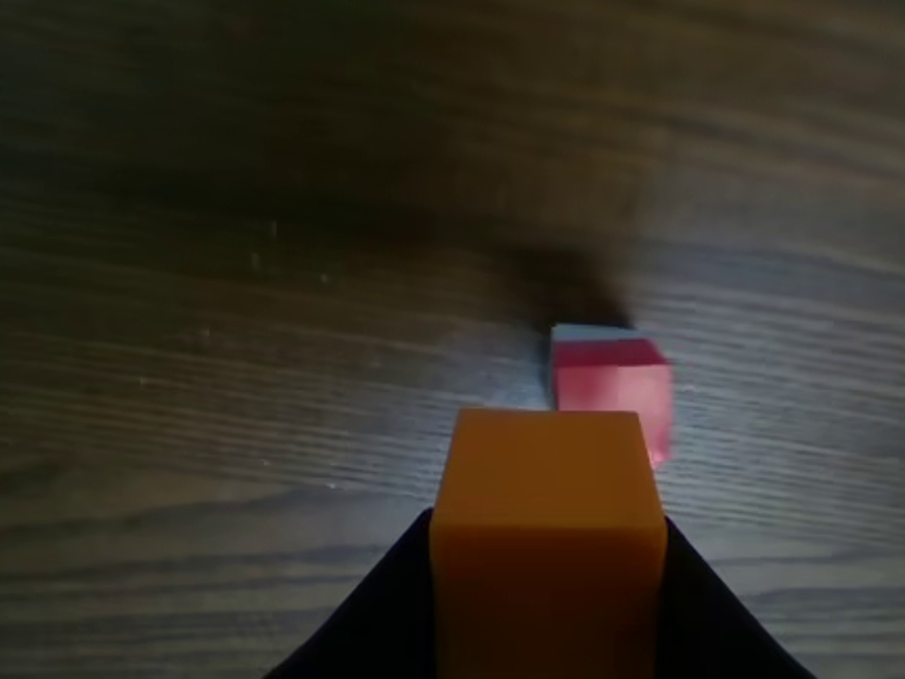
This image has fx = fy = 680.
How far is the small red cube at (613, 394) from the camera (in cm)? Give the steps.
Real size ≈ 2.7 cm
Edges: (551, 392), (670, 397)
Apparent size = √((670 - 551)² + (397 - 392)²) = 119 px
Distance = focal length · real size / apparent size = 680 · 2.7 / 119 = 15.4 cm
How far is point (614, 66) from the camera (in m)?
0.192
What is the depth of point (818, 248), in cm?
20.2
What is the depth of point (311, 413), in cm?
20.5
